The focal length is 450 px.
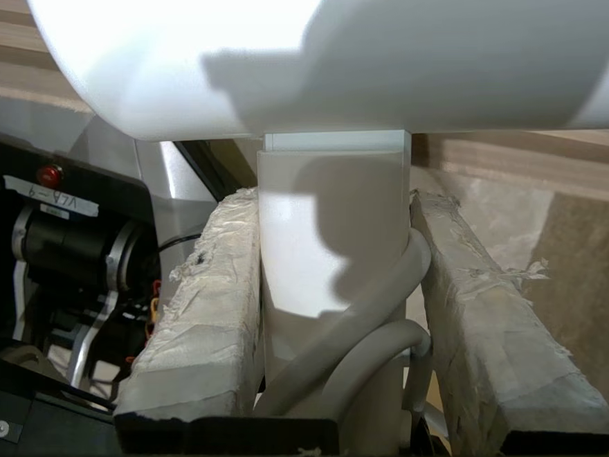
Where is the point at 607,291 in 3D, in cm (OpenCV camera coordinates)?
(37.2, 7.8, 54.6)

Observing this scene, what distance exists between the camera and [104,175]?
0.546m

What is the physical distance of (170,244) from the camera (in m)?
0.556

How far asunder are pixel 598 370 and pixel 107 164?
25.38 inches

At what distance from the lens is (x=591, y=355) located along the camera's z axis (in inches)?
21.99

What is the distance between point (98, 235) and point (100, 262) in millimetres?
38

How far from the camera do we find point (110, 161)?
53.7 cm

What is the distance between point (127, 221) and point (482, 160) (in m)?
0.495

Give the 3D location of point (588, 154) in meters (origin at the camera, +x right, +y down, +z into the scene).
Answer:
(0.193, -0.051, 0.303)

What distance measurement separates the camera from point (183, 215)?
0.549 m

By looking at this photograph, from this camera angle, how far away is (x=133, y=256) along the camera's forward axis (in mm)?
639

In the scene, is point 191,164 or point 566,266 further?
point 566,266

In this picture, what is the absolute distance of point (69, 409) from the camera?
259mm

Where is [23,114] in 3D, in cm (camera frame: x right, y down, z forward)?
(-33.6, -13.6, 52.9)

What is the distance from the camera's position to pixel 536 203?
0.723 metres

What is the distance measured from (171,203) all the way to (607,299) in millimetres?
546

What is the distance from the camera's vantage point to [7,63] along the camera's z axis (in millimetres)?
306

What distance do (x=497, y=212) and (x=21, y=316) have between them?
0.763 meters

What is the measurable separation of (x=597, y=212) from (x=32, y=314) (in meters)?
0.821

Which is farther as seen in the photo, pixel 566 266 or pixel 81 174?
pixel 566 266
